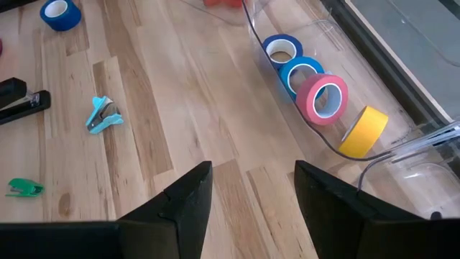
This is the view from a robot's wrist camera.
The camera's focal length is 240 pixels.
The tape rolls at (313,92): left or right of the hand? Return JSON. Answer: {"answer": "right"}
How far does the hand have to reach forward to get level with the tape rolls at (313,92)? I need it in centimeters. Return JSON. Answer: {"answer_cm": 17.8}
